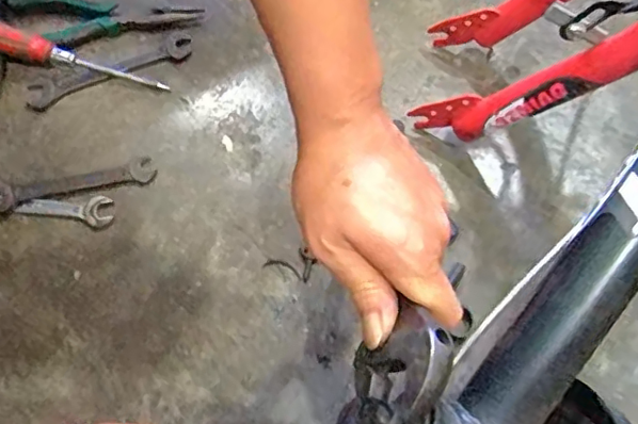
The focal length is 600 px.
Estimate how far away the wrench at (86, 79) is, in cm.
57.9
